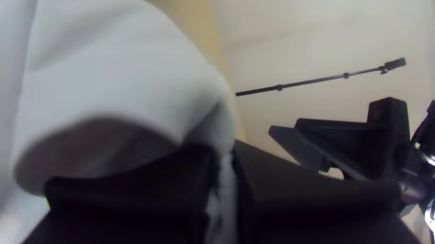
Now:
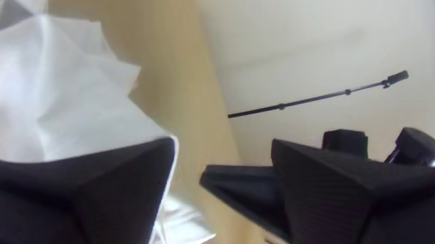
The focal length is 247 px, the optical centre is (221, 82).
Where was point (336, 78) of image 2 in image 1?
[333, 61]
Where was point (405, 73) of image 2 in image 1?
[402, 60]
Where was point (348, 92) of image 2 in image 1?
[346, 75]
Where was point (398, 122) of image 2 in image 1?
hidden
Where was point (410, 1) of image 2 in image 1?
out of view
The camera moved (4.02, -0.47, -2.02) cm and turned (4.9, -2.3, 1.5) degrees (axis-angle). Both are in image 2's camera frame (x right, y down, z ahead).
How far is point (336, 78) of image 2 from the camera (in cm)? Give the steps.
In image 1: (333, 61)
Lens distortion: too large to triangulate
Estimated depth ~ 150.0 cm
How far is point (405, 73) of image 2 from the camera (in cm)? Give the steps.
In image 1: (402, 60)
Lens distortion: too large to triangulate
Estimated depth ~ 86.2 cm
